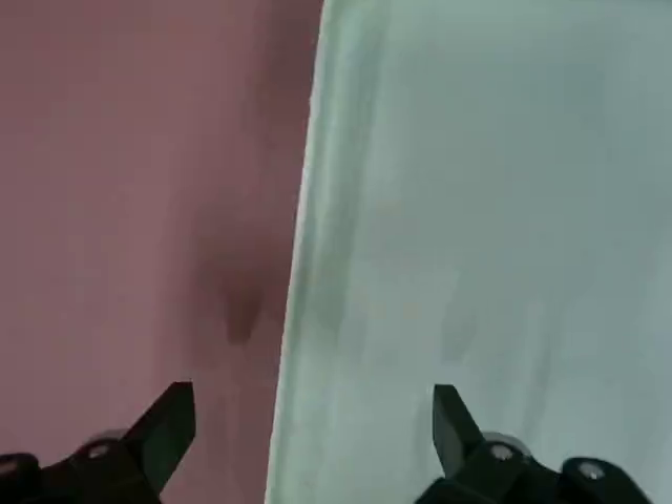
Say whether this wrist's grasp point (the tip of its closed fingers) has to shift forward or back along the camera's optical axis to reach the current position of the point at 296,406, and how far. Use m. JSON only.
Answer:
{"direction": "forward", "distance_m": 0.028}

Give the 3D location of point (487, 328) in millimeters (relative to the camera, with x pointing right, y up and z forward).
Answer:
(63, -29, 170)

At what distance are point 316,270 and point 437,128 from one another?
73 millimetres

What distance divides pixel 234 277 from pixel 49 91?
0.104m

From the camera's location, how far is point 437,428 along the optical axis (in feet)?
0.428

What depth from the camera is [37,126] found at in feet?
0.540

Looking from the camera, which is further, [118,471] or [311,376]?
[311,376]

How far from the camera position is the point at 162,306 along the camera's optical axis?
0.177 meters

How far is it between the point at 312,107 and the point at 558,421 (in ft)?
0.551

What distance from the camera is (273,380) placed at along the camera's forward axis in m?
0.182

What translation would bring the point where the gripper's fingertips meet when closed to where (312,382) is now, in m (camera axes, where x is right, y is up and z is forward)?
(-0.003, -0.005, 0.025)

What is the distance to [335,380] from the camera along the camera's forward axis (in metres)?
0.180

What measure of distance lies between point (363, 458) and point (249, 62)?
0.577 ft

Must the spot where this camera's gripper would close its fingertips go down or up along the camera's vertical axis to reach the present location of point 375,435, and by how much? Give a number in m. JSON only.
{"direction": "down", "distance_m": 0.030}

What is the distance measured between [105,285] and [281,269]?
79mm

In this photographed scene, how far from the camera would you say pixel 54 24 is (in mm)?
156

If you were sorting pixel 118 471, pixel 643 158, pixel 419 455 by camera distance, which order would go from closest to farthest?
pixel 118 471 < pixel 643 158 < pixel 419 455

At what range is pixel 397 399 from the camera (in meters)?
0.179

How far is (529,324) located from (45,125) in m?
0.215

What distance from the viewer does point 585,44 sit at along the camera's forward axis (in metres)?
0.145

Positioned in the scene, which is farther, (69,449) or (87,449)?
(69,449)

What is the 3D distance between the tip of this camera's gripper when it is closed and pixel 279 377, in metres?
0.031

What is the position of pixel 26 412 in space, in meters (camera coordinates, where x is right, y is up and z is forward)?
(-0.150, -0.074, 0.195)

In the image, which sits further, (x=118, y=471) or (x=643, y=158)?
(x=643, y=158)

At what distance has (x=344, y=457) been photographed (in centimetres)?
18.8

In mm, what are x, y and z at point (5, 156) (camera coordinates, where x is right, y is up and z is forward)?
(-138, 42, 168)

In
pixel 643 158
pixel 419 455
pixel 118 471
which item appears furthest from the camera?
pixel 419 455
